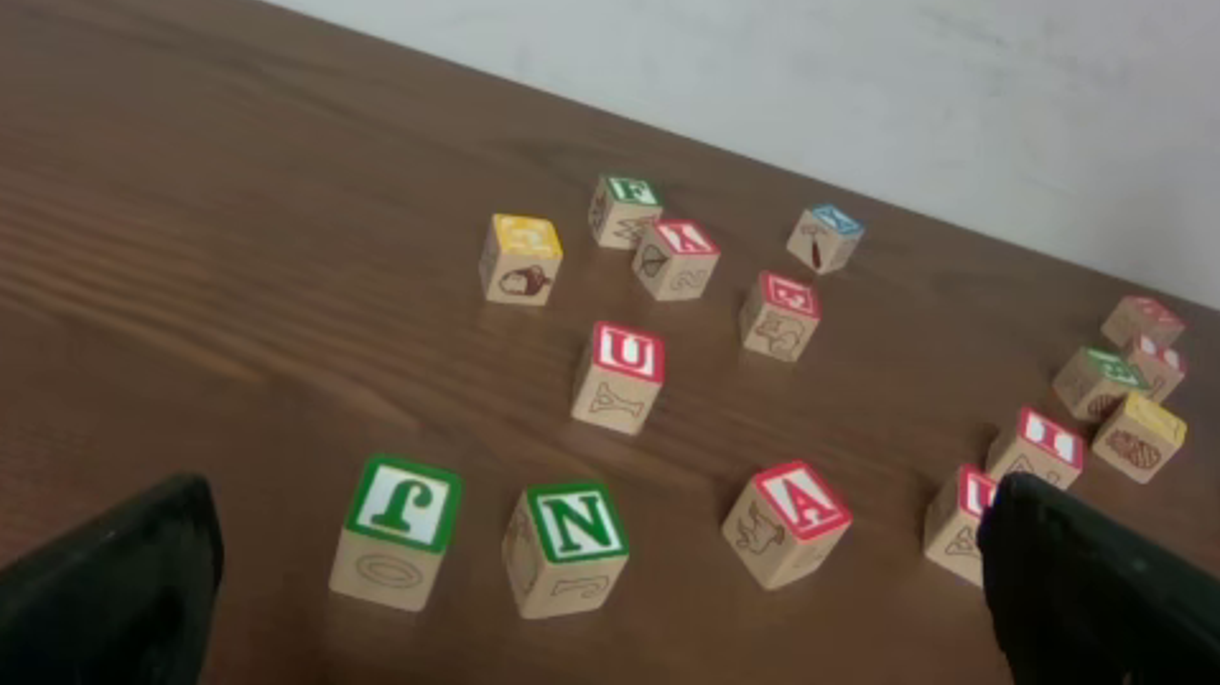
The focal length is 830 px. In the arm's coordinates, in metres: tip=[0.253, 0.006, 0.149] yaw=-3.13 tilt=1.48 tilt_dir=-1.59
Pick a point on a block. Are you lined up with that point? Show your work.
Block: at (403, 508)
Where the gripper would land if lowered straight down: below the picture
Gap right in the picture ≈ -0.014 m
Gap up in the picture ≈ 0.105 m
Picture right, in the arm's axes = (cos(yaw), sin(yaw)) = (cos(-3.13), sin(-3.13)) = (-1.000, -0.012)
Picture up, in the arm's axes = (-sin(yaw), cos(yaw)) = (0.012, -1.000)
Move = gap right · picture right + gap up · picture up = -0.014 · (-1.000, -0.012) + 0.105 · (0.012, -1.000) = (0.015, -0.105) m
Goal = tip + move = (0.253, 0.006) + (0.015, -0.105) = (0.268, -0.099) m
Distance to move = √(0.015² + (-0.105)²) = 0.106 m
Lined up (within 0.02 m)? 0.106 ≥ 0.02, so no
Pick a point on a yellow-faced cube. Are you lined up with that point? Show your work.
Yellow-faced cube: at (523, 253)
Where the gripper would land if lowered straight down: below the picture
Gap right in the picture ≈ 0.012 m
Gap up in the picture ≈ 0.259 m
Picture right, in the arm's axes = (cos(yaw), sin(yaw)) = (cos(-3.13), sin(-3.13)) = (-1.000, -0.012)
Picture up, in the arm's axes = (-sin(yaw), cos(yaw)) = (0.012, -1.000)
Move = gap right · picture right + gap up · picture up = 0.012 · (-1.000, -0.012) + 0.259 · (0.012, -1.000) = (-0.009, -0.259) m
Goal = tip + move = (0.253, 0.006) + (-0.009, -0.259) = (0.244, -0.253) m
Distance to move = √((-0.009)² + (-0.259)²) = 0.259 m
Lined up (within 0.02 m)? 0.259 ≥ 0.02, so no
